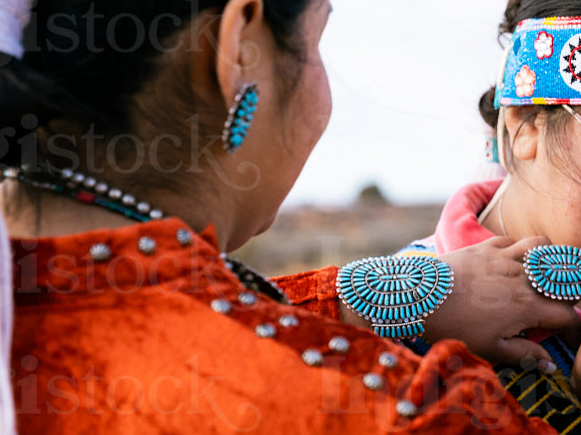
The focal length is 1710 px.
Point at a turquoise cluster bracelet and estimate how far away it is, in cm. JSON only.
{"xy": [394, 292], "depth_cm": 108.1}
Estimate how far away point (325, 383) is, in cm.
85.1
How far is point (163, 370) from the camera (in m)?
0.845
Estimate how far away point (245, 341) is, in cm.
85.6
